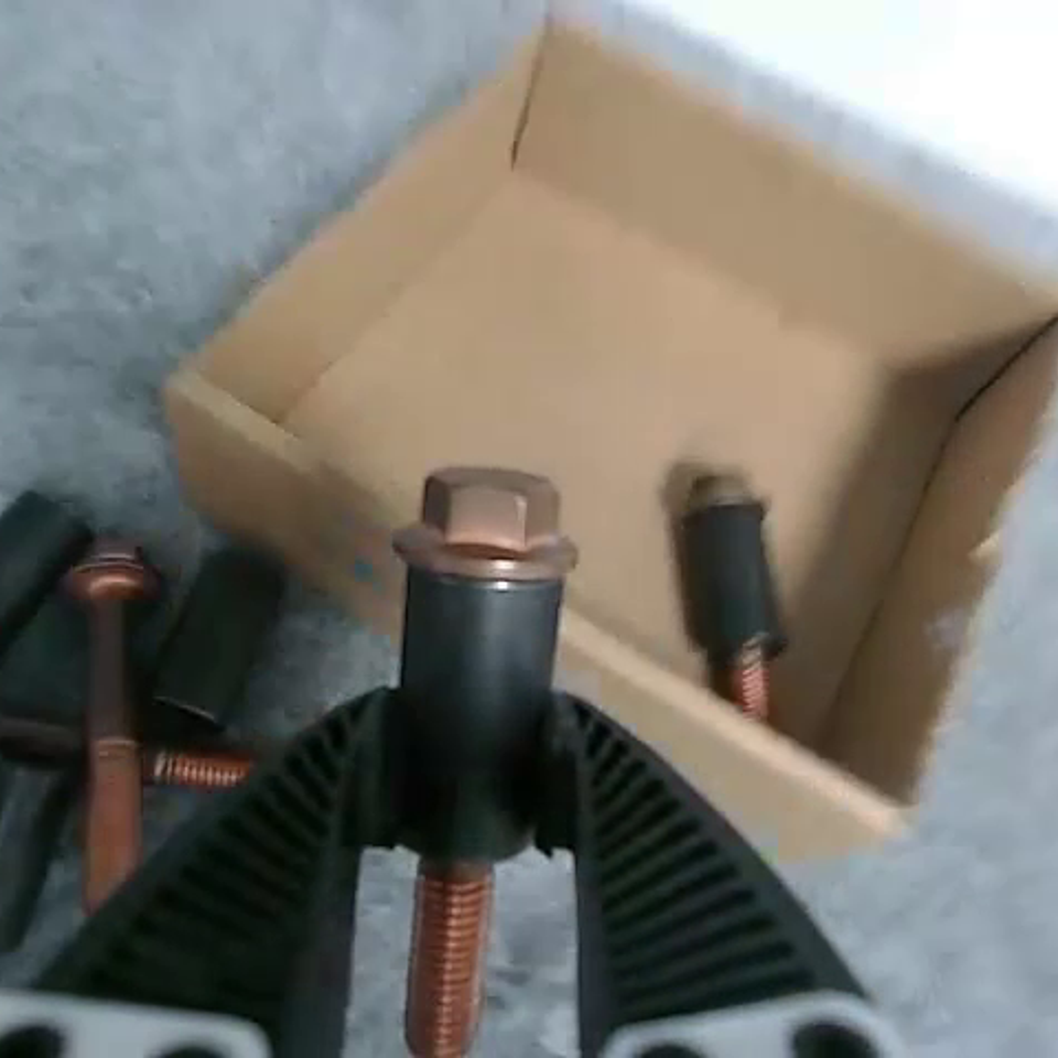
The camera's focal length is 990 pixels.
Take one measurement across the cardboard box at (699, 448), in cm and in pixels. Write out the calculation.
Physical size ≈ 15.3 cm
Endpoints: (320, 234), (975, 604)
Size in the image = sqrt((975 - 320)^2 + (604 - 234)^2) = 752 px
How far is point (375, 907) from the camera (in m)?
0.193
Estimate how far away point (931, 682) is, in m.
0.192
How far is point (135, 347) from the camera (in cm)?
24.6
